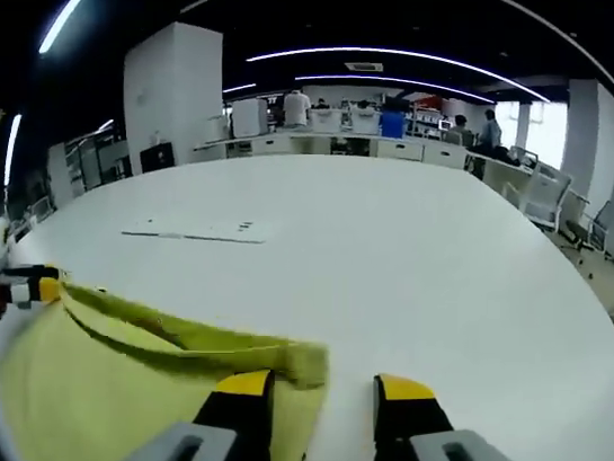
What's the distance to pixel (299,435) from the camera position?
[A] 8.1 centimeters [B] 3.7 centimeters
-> A
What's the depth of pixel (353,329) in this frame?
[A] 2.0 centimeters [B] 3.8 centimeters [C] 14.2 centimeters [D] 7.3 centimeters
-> C
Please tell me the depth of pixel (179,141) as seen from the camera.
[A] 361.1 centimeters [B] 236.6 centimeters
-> B
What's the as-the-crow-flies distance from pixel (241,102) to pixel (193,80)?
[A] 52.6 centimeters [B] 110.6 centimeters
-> B
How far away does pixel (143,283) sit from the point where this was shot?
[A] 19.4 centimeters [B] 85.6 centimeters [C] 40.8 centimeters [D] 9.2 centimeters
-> A
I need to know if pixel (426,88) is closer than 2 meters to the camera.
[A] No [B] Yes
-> A
